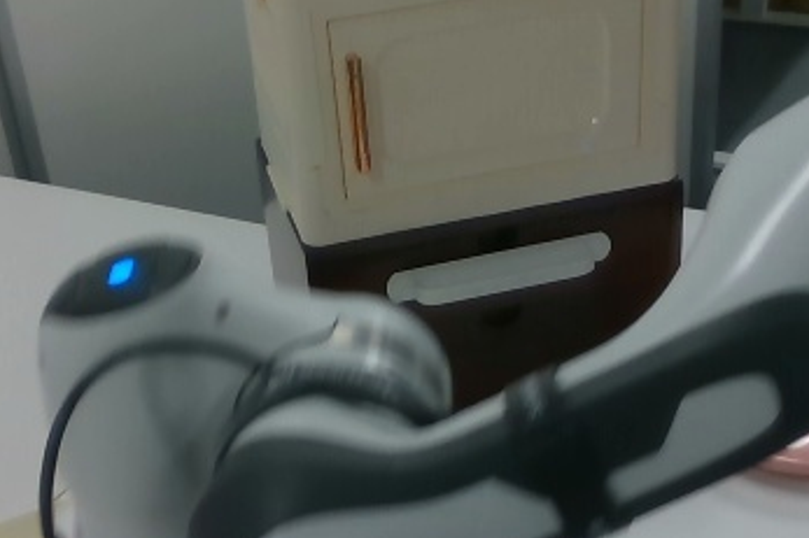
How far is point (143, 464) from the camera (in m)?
0.593
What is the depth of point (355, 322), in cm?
60.2
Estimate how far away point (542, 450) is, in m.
0.502
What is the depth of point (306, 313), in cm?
59.8
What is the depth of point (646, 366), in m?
0.497
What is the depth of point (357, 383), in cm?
56.1
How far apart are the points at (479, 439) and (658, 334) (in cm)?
7.4
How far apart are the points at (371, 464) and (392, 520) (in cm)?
2.1
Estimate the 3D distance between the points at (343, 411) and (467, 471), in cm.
6.3
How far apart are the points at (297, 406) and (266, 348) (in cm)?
5.3
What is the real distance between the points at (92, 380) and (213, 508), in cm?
8.8
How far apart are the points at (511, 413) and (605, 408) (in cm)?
3.3
